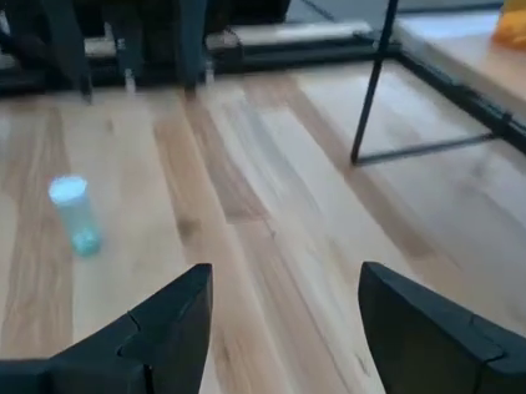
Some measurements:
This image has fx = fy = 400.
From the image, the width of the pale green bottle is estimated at 0.022 m.
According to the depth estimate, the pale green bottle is 0.297 m from the camera.
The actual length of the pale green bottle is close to 0.067 m.
